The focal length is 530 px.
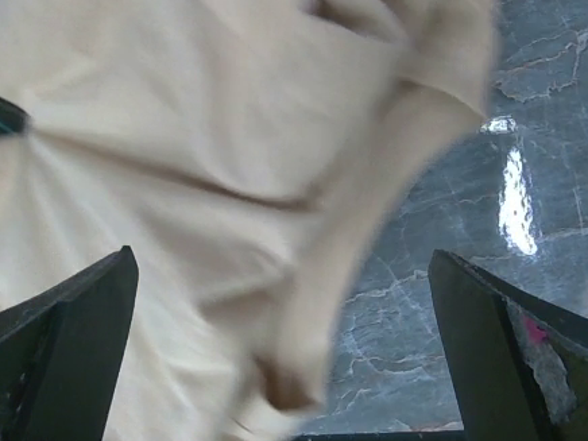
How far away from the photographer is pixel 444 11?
0.211m

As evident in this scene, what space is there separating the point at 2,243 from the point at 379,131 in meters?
0.205

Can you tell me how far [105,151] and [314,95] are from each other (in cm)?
10.8

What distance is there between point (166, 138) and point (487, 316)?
175 mm

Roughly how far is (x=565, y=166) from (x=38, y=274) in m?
0.258

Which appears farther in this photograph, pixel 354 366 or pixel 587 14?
pixel 354 366

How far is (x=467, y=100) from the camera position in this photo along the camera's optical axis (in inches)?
8.63

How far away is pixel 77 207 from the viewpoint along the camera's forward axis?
10.23 inches

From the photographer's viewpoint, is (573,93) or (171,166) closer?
(573,93)

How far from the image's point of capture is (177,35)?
0.231 metres

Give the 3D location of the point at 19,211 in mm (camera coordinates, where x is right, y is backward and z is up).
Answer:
(-143, -272, 5)

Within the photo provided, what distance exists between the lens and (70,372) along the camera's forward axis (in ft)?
0.346

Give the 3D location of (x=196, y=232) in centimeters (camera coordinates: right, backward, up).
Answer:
(-4.5, -24.3, -0.5)

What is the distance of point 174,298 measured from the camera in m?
0.246

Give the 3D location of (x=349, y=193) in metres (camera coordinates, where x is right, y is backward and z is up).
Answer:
(0.025, -0.233, 0.012)

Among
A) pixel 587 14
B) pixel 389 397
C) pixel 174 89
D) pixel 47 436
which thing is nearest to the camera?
pixel 47 436

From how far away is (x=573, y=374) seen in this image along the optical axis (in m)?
0.077

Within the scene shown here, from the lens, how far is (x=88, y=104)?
0.249 m

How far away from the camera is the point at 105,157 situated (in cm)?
25.3

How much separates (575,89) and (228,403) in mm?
204

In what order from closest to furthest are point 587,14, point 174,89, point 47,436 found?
point 47,436
point 587,14
point 174,89

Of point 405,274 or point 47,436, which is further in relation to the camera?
point 405,274

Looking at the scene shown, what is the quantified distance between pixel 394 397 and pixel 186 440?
0.103 meters
